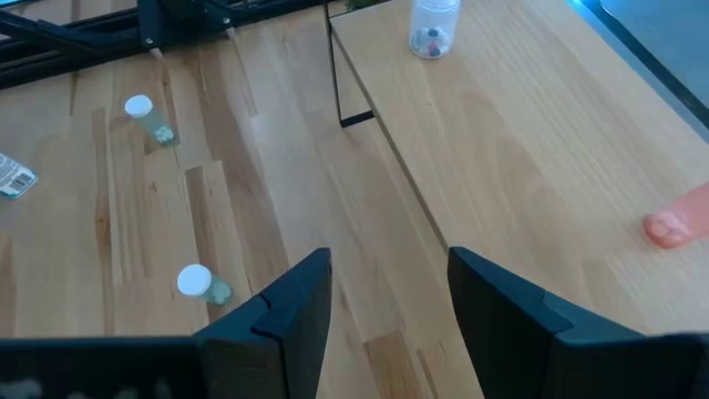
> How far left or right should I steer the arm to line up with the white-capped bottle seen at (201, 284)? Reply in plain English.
Roughly 5.7 inches left.
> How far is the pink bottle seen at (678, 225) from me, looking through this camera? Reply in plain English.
It's roughly 7.9 inches from the lens.
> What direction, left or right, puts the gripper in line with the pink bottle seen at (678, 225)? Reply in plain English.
That's right.
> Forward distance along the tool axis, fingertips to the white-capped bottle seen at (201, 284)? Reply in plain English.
6.3 inches.
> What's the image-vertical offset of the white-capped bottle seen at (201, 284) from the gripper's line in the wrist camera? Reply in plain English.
4.5 inches down in the wrist view.
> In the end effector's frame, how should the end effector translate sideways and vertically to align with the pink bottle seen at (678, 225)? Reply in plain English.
You'd move 6.6 inches right and 1.1 inches down.
